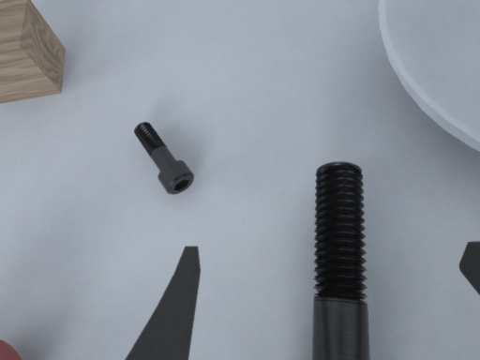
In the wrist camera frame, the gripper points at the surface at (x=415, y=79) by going up.
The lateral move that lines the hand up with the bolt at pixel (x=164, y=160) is 7.0 cm left.
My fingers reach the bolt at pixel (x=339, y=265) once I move 0.3 cm right, 0.2 cm down and 0.3 cm back.
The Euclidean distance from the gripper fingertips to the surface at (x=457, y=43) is 15.5 cm.
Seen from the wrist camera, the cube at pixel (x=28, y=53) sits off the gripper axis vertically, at 6.1 cm up.
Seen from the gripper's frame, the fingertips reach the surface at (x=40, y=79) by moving 14.6 cm left, 4.7 cm up and 9.4 cm forward.
